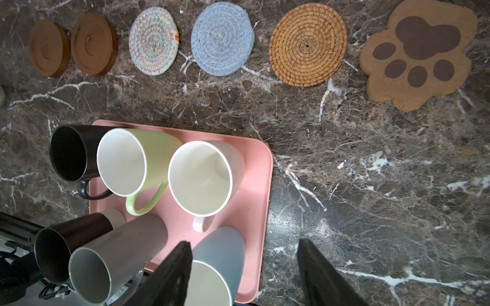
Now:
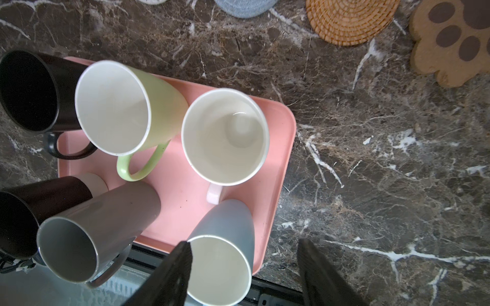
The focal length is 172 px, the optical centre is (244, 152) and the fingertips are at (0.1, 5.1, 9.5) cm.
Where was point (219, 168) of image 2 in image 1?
[200, 201]
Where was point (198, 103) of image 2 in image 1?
[179, 153]
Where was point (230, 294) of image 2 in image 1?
out of view
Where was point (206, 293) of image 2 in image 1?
out of view
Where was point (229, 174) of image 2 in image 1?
[209, 205]
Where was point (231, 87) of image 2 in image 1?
[217, 129]
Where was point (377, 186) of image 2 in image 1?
[359, 207]
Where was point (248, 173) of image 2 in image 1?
[220, 205]
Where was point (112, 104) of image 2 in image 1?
[122, 157]
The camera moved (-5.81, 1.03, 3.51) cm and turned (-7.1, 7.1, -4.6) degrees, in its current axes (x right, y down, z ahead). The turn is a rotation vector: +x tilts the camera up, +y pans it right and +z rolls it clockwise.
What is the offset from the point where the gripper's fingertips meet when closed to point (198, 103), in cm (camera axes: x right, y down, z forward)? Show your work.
Match in image 1: (179, 153)
Lens distortion: small
Corrected for the turn = (179, 153) rotated by (7.1, -7.1, 4.6) degrees = (154, 125)
Parallax in x = 154 - 198 = -44 px
Pixels from centre = 154 - 244 = -90 px
Depth = (focal length * move right - pixels from centre * move ahead) / parallax = (172 * (-5.81) - (-90) * 3.51) / (-44) = (-999.32 - (-315.9)) / (-44) = -683.42 / (-44) = 15.5 cm
Right of the camera ≈ -4.1 cm
Down from the camera ≈ -4.1 cm
Offset = (right, down, depth) - fingertips = (-4.1, -4.1, 15.5) - (0.1, 5.1, 9.5) = (-4.2, -9.2, 6.0) cm
Between the fingers? no
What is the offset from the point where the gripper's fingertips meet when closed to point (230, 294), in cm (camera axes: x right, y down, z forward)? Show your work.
Match in image 1: out of view, so can't triangulate
Depth ≈ 19.0 cm
Right of the camera ≈ -1.6 cm
Down from the camera ≈ 14.8 cm
Offset = (right, down, depth) - fingertips = (-1.6, 14.8, 19.0) - (0.1, 5.1, 9.5) = (-1.7, 9.7, 9.5) cm
Between the fingers? no
